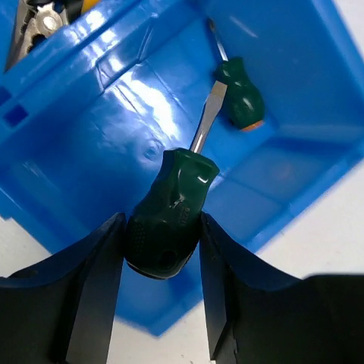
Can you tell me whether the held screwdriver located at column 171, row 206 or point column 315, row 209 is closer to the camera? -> held screwdriver located at column 171, row 206
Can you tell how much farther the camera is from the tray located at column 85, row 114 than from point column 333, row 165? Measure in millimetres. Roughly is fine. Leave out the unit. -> 51
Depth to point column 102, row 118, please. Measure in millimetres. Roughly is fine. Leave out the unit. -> 249
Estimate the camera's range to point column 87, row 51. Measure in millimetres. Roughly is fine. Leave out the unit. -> 139
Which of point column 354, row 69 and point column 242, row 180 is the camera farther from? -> point column 242, row 180
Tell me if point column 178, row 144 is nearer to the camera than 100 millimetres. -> No
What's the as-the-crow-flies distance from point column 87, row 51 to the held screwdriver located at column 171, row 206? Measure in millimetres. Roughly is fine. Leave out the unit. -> 83
